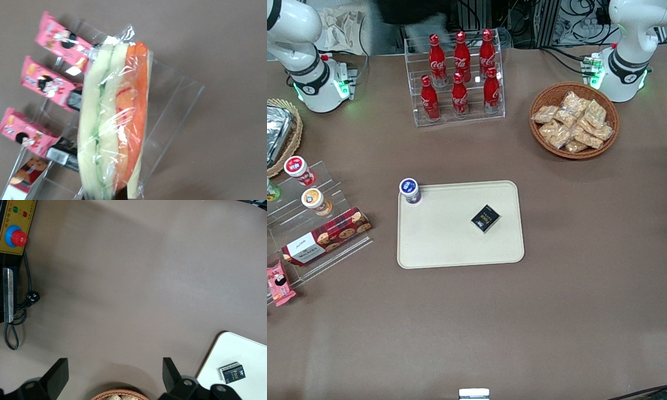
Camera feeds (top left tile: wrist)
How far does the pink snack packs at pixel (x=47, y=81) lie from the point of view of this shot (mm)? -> about 390 millimetres
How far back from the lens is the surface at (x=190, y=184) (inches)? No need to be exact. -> about 19 inches
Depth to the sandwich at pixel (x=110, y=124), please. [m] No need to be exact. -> about 0.13 metres
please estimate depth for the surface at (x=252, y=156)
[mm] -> about 453 millimetres
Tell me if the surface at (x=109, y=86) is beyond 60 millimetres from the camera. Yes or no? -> yes
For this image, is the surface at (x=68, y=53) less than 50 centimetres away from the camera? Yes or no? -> yes
